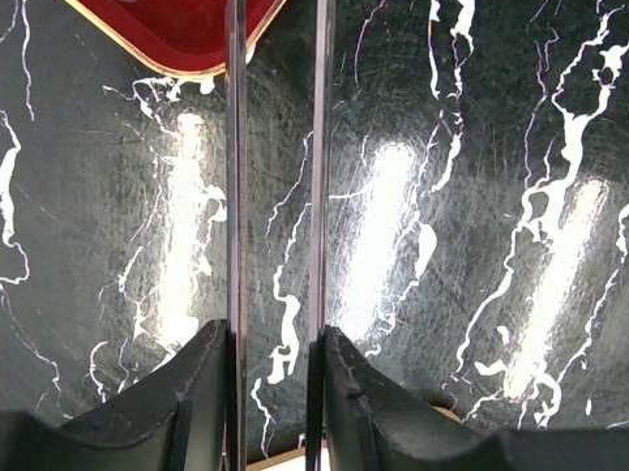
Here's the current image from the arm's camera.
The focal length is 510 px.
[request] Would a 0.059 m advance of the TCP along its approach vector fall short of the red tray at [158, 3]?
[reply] Yes.
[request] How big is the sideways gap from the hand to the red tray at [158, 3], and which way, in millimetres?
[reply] Left 49 mm.
